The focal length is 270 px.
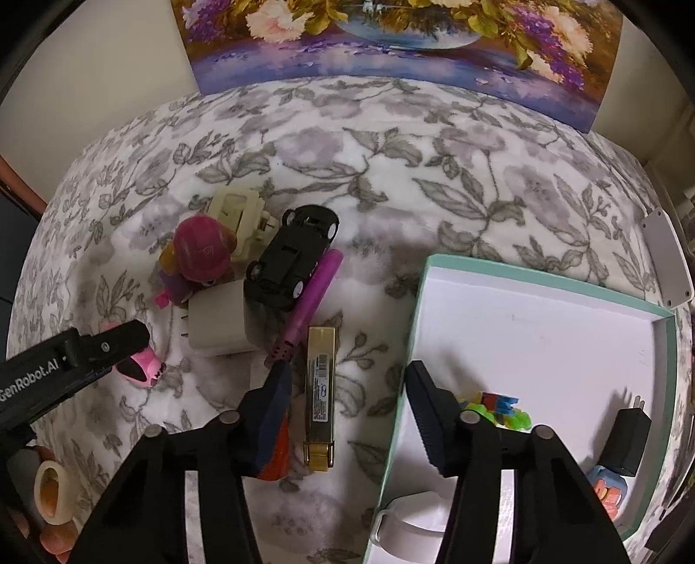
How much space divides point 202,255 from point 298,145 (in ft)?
0.443

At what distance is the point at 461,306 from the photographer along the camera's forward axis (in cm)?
15.6

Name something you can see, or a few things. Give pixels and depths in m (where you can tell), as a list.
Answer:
- teal-rimmed tray [521, 277]: 0.137 m
- black adapter [626, 438]
- white charger [221, 321]: 0.140 m
- orange-red tube [278, 451]
- flower painting [391, 39]
- gold bar [320, 390]: 0.132 m

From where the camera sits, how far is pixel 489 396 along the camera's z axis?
11.3cm

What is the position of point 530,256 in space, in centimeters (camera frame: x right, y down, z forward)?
(13.6, -3.1, 16.2)

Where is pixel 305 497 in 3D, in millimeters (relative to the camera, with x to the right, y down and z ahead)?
(-25, 124, 130)

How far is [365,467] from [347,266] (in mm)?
127

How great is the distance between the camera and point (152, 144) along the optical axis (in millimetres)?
255

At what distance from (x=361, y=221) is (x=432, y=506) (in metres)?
0.182

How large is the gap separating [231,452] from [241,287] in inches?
3.94

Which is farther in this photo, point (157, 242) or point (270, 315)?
point (157, 242)

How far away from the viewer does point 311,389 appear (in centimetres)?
13.3

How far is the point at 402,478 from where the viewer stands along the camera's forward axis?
0.419 feet

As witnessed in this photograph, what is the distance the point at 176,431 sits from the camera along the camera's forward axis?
146 mm

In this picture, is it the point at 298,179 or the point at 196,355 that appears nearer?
the point at 196,355

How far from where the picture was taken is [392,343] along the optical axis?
6.12 inches

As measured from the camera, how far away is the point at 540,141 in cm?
20.0

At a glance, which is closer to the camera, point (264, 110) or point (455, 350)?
point (455, 350)
